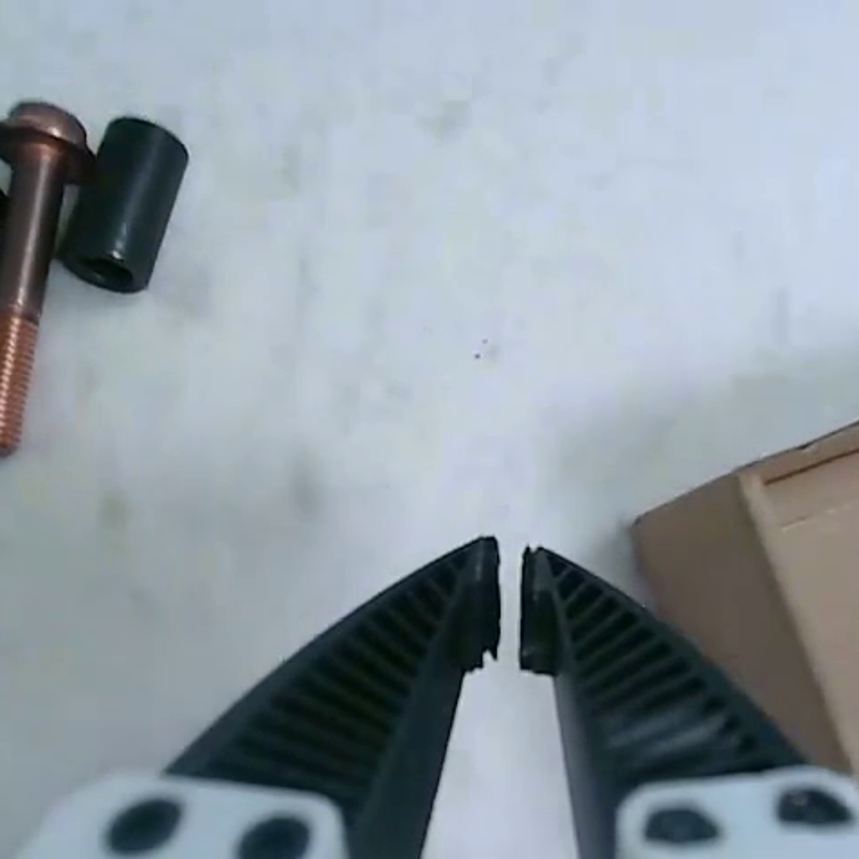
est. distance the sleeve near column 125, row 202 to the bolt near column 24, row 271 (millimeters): 23
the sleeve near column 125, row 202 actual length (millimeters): 37
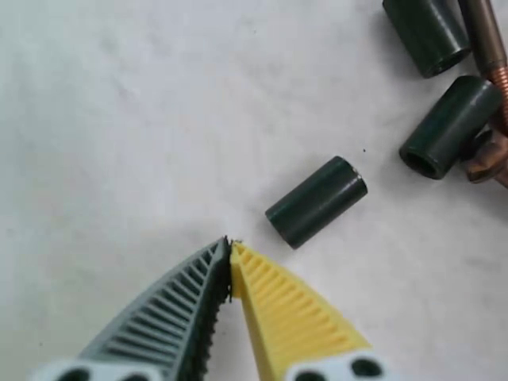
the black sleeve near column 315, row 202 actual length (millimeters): 38
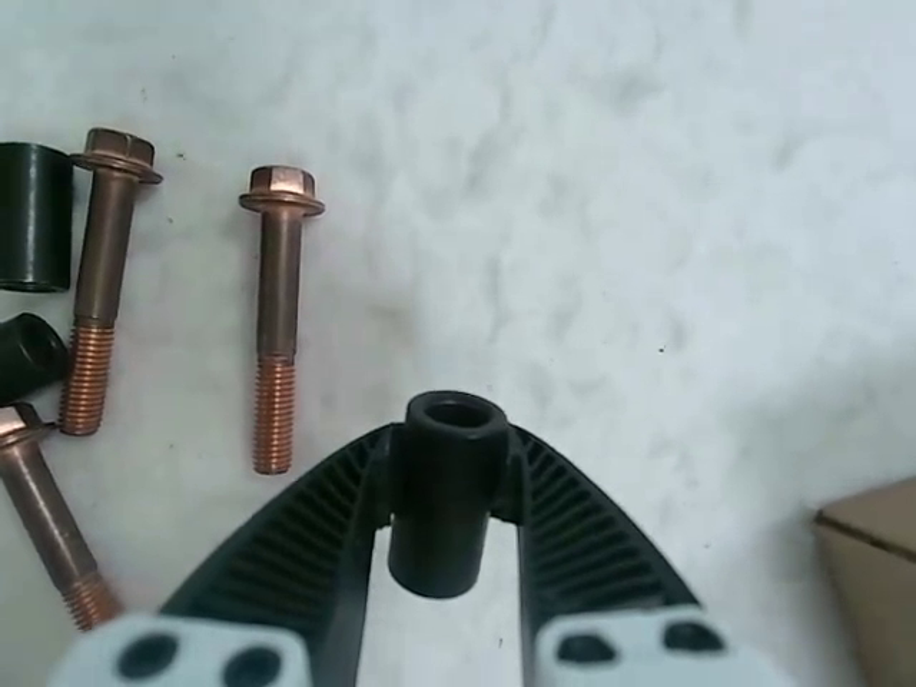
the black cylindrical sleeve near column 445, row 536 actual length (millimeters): 40
